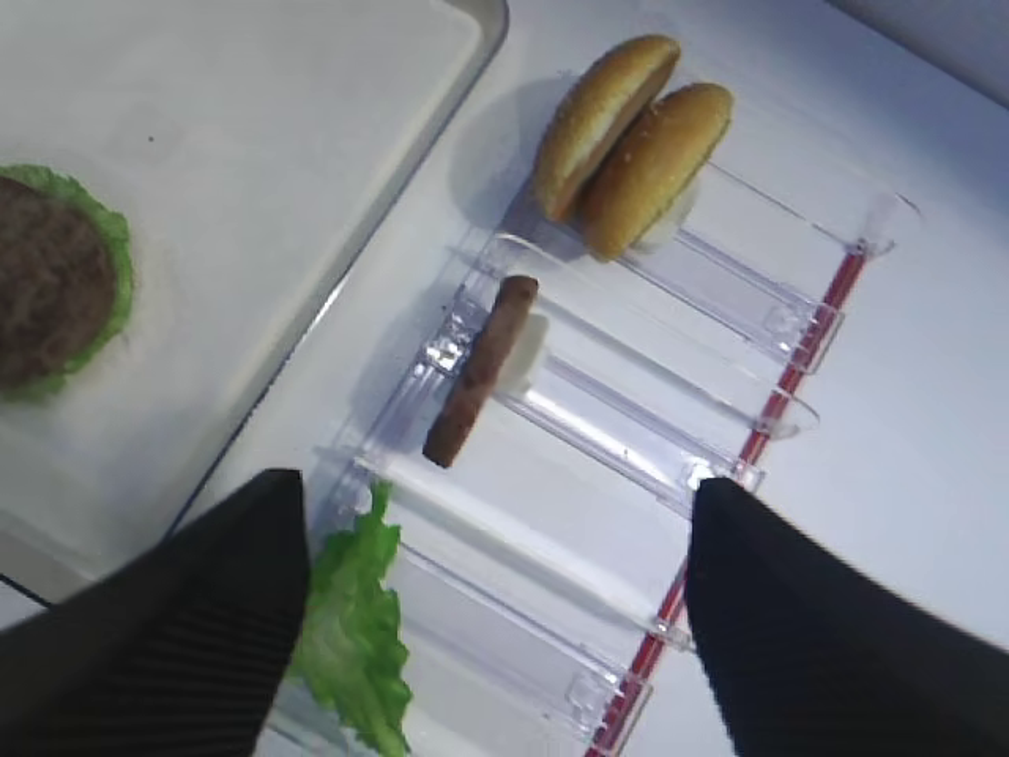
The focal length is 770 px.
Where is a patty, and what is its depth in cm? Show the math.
Position in the image: (481, 371)
Edges: (435, 464), (528, 276)
Apparent span = sqrt((528 - 435)**2 + (464 - 276)**2) = 210 px
True span ~ 8.8 cm
Depth = focal length * true span / apparent span = 770 * 8.8 / 210 = 32.3 cm
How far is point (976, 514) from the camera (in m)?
0.405
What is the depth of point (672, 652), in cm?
37.9
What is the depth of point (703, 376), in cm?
40.3
